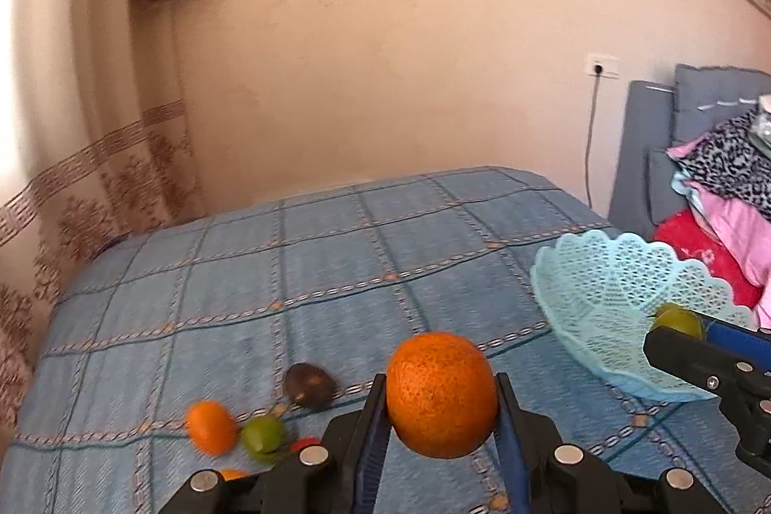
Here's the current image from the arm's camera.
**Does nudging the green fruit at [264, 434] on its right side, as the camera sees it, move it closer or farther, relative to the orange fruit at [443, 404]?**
Farther

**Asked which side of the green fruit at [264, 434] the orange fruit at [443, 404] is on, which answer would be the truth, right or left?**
Right

